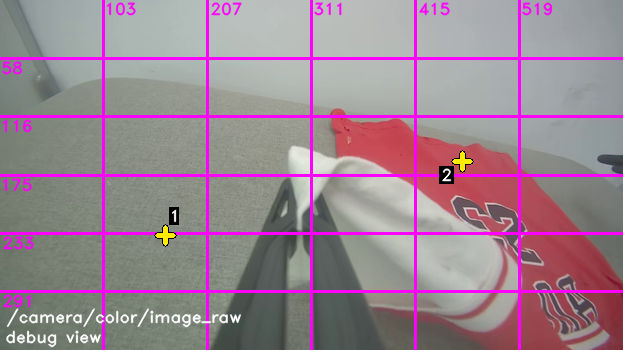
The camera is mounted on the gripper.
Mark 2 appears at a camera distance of 0.366 m.
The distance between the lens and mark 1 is 0.196 m.
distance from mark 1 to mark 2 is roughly 0.403 m
